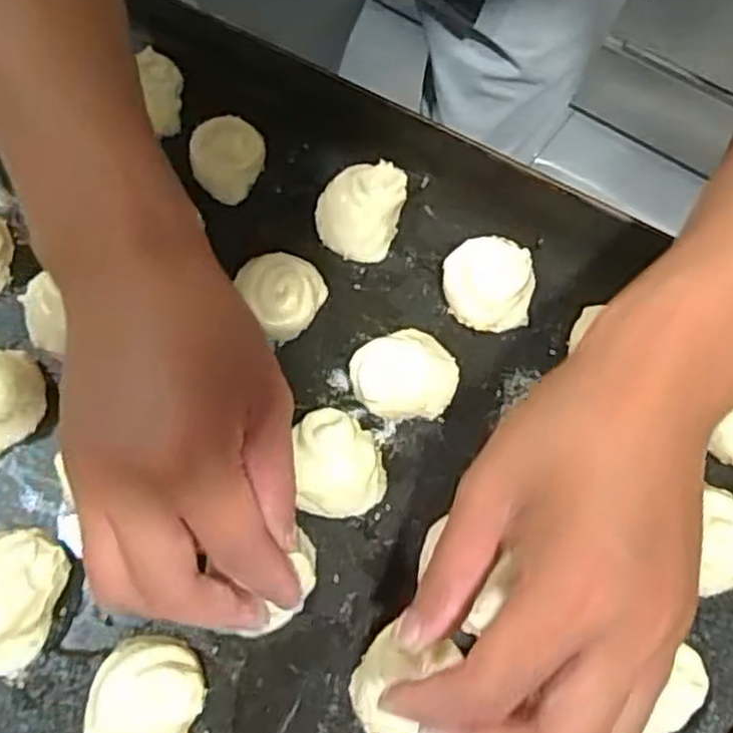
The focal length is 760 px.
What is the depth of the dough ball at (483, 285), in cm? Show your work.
Endpoints: (490, 236), (490, 333)
Physical span ~ 4.7 cm
Span in the image = 333 - 236 = 97 px
Depth = focal length * physical span / span in the image = 760 * 4.7 / 97 = 36.8 cm
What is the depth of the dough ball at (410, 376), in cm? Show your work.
Endpoints: (348, 376), (459, 376)
Physical span ~ 5.1 cm
Span in the image = 459 - 348 = 111 px
Depth = focal length * physical span / span in the image = 760 * 5.1 / 111 = 34.9 cm
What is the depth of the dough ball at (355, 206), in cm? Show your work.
Endpoints: (362, 163), (362, 265)
Physical span ~ 5.2 cm
Span in the image = 265 - 163 = 102 px
Depth = focal length * physical span / span in the image = 760 * 5.2 / 102 = 38.7 cm
